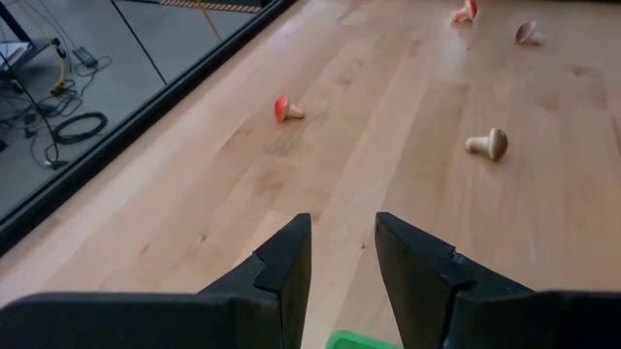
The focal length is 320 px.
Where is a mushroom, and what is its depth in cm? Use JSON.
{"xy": [492, 144], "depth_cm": 29.0}
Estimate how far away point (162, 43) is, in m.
2.694
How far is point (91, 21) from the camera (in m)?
3.234
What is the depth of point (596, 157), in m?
0.292
